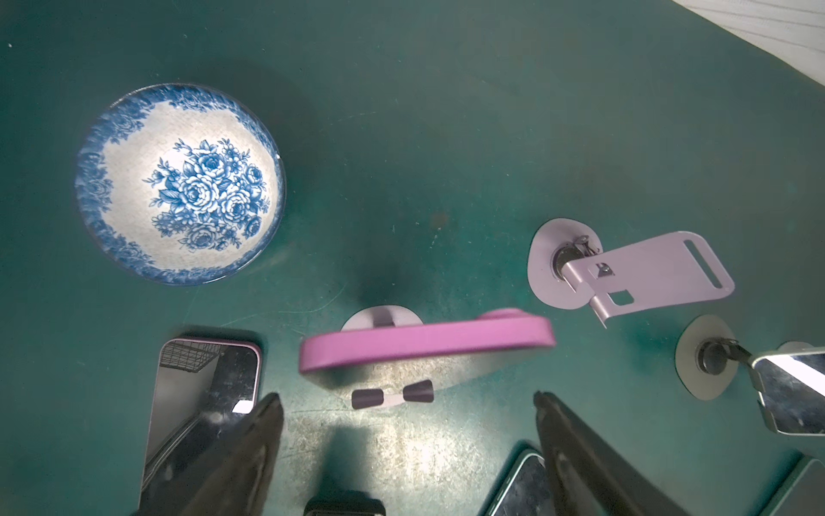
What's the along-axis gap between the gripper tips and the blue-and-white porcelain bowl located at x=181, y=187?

That'd be 15.2 cm.

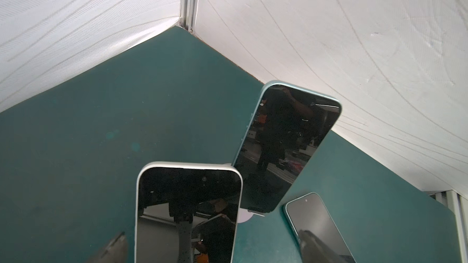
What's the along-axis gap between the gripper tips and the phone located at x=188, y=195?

That'd be 2.9 cm.

